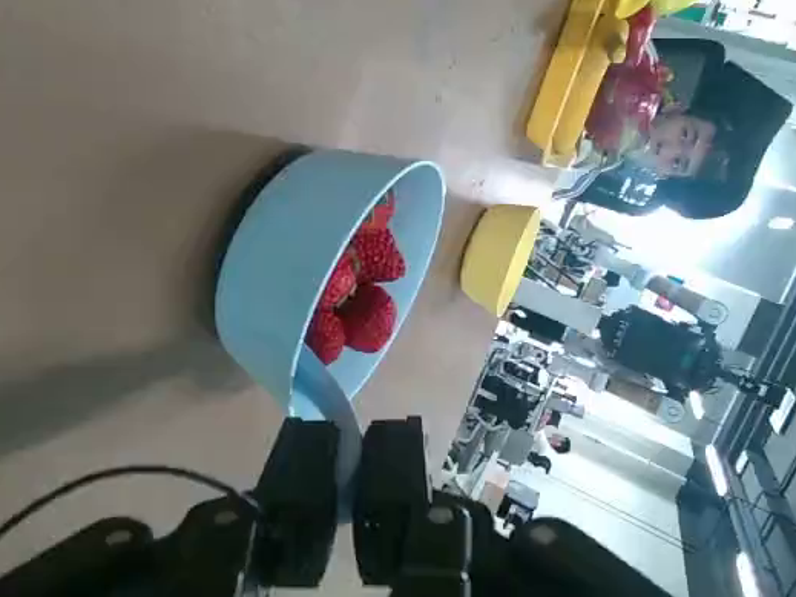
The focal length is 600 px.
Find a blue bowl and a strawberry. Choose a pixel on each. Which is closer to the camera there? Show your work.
Blue bowl: at (289, 241), depth ≈ 19.7 cm
Strawberry: at (367, 313), depth ≈ 26.2 cm
Comparison: 19.7 < 26.2
Answer: blue bowl
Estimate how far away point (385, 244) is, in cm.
26.5
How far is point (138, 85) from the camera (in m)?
0.158
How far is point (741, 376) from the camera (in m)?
2.258
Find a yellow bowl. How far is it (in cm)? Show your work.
Position in the image: (503, 237)
Edge pixels: (479, 302), (514, 206)
Apparent size = sqrt((514 - 479)^2 + (302 - 206)^2) = 102 px
Physical size ≈ 9.9 cm
Depth = focal length * physical size / apparent size = 600 * 9.9 / 102 = 58.2 cm
